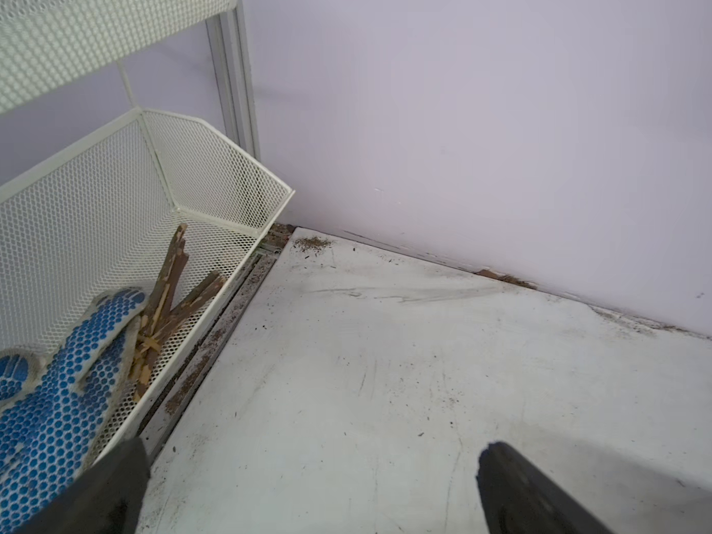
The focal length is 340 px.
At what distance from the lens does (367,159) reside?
1.415 feet

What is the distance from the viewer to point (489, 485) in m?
0.10

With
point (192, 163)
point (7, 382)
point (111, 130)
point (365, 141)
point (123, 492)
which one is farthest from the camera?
point (365, 141)

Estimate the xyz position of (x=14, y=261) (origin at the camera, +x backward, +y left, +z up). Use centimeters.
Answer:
(-20.0, 22.1, 0.4)

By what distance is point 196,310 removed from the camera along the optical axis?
0.25m

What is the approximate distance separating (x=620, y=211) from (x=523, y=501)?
38.8 centimetres

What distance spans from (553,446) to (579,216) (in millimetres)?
220

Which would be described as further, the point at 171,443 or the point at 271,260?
the point at 271,260

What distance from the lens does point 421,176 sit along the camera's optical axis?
1.395 feet

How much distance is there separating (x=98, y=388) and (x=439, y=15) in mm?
377

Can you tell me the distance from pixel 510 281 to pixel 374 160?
0.23 metres

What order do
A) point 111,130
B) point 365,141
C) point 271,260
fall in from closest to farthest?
point 111,130 < point 365,141 < point 271,260

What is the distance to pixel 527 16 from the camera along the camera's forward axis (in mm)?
302

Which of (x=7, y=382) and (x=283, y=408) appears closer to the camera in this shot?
(x=7, y=382)

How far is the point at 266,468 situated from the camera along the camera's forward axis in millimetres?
309

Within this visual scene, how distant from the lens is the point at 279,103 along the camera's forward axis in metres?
0.42

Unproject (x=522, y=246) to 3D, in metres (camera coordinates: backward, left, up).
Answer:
(-0.447, -0.199, 0.023)

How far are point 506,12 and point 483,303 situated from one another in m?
0.28

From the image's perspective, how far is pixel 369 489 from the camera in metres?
0.31

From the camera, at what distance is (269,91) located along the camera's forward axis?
41.2 centimetres

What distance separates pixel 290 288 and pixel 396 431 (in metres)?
0.20

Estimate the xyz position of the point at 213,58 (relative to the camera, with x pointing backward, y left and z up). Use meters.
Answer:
(-0.373, 0.162, 0.220)

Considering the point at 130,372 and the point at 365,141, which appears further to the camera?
the point at 365,141
